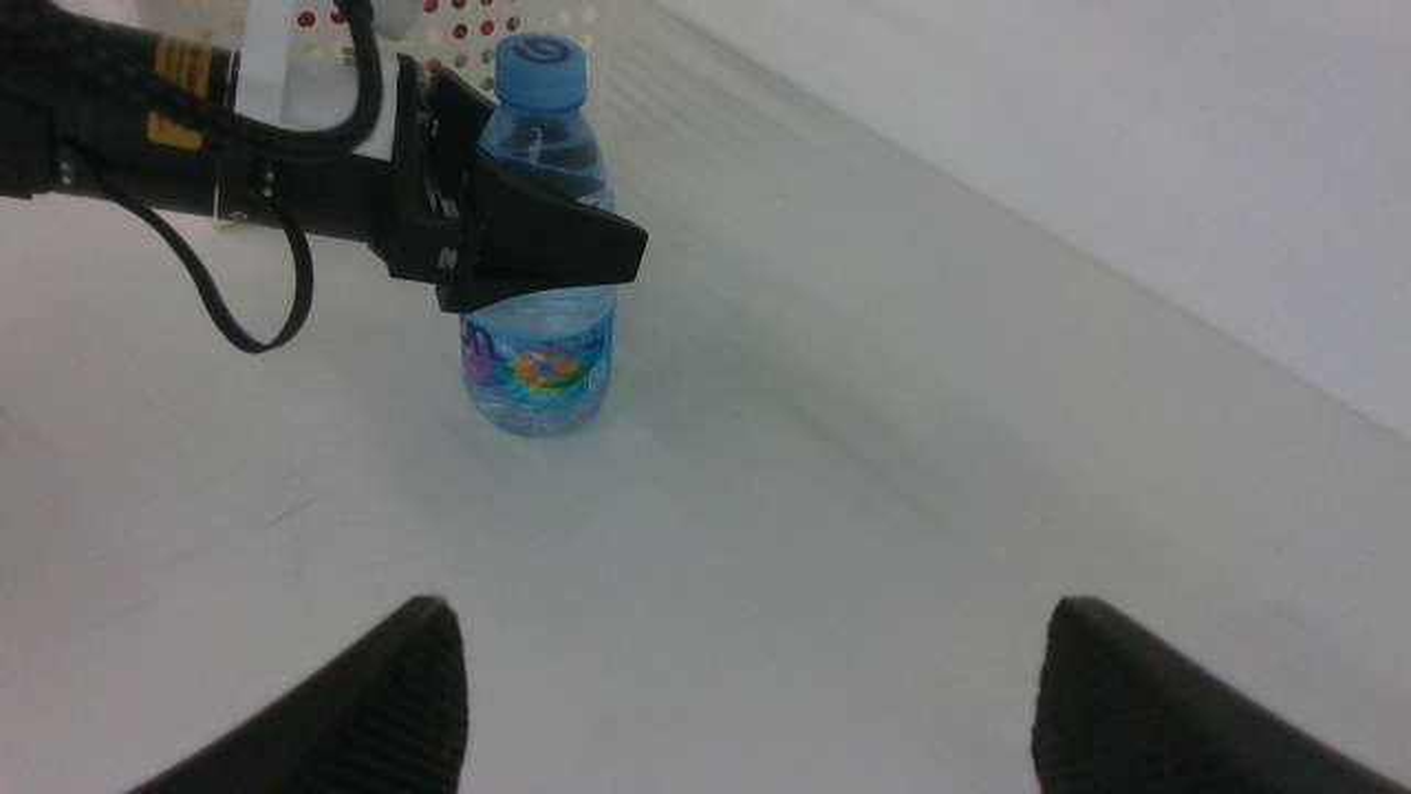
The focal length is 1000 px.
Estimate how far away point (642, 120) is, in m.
0.684
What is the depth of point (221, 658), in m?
0.349
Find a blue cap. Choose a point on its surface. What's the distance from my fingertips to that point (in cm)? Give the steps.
Where the fingertips would meet: pixel (760, 663), depth ≈ 11.9 cm
Blue cap: pixel (541, 62), depth ≈ 33.9 cm
Ahead = object depth - fingertip depth = 33.9 - 11.9 = 22.0 cm
Right of the fingertips ≈ -6.2 cm
Down from the fingertips ≈ -14.5 cm
Total distance = sqrt(ahead^2 + right^2 + down^2) = sqrt(22.0^2 + (-6.2)^2 + (-14.5)^2) = 27.1 cm
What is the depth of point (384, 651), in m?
0.099
